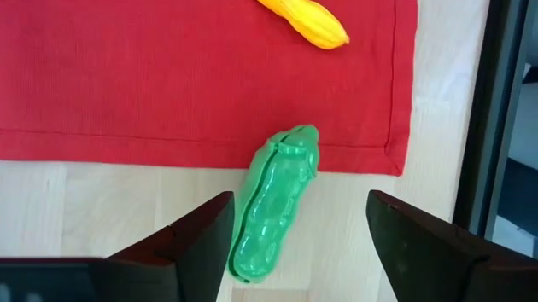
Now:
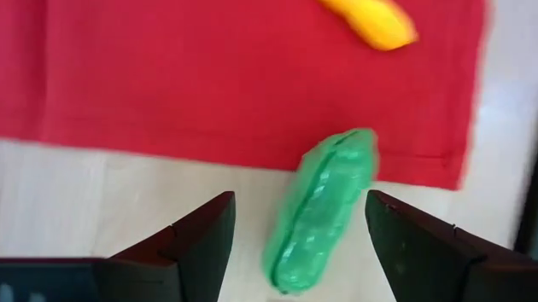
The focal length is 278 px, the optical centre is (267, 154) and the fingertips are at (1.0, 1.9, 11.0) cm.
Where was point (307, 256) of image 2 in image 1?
[262, 246]
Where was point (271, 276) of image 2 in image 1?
[231, 267]
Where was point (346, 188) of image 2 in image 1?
[292, 181]
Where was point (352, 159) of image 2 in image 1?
[297, 153]
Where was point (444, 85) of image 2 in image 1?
[383, 80]
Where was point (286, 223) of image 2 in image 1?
[240, 216]
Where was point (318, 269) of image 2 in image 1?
[272, 257]
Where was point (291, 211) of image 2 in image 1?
[244, 206]
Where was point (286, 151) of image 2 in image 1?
[237, 150]
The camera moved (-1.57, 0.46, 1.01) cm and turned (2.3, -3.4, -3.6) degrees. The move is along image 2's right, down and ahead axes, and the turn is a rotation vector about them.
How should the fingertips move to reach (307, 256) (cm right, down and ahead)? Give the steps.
Same point in image 1: (262, 246)
Lens distortion: small
Without the rotation = (262, 246) rotated by (-2.3, 3.4, 3.6) degrees = (272, 259)
Parallax in x = 272 - 307 = -35 px
Pixels from centre = 272 - 267 = 5 px
Depth = (focal length * move right - pixels from centre * move ahead) / parallax = (278 * (-1.57) - 5 * 1.01) / (-35) = (-436.46 - 5.05) / (-35) = -441.51 / (-35) = 12.6 cm
Right of the camera = (x - centre x) * depth / focal length = (307 - 267) * 12.6 / 278 = 1.8 cm
Down from the camera = (y - centre y) * depth / focal length = (256 - 154) * 12.6 / 278 = 4.6 cm
Offset = (right, down, depth) - fingertips = (1.8, 4.6, 12.6) - (1.0, 1.9, 11.0) = (0.8, 2.7, 1.6) cm
Between the fingers? no
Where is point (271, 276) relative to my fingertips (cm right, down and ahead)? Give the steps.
Same point in image 1: (231, 267)
Lens distortion: small
Without the rotation = (231, 267) rotated by (-2.3, 3.4, 3.6) degrees = (240, 277)
Parallax in x = 240 - 271 = -31 px
Pixels from centre = 240 - 267 = -27 px
Depth = (focal length * move right - pixels from centre * move ahead) / parallax = (278 * (-1.57) - (-27) * 1.01) / (-31) = (-436.46 - (-27.27)) / (-31) = -409.19 / (-31) = 13.2 cm
Right of the camera = (x - centre x) * depth / focal length = (271 - 267) * 13.2 / 278 = 0.2 cm
Down from the camera = (y - centre y) * depth / focal length = (276 - 154) * 13.2 / 278 = 5.8 cm
Offset = (right, down, depth) - fingertips = (0.2, 5.8, 13.2) - (1.0, 1.9, 11.0) = (-0.8, 3.9, 2.2) cm
Between the fingers? no
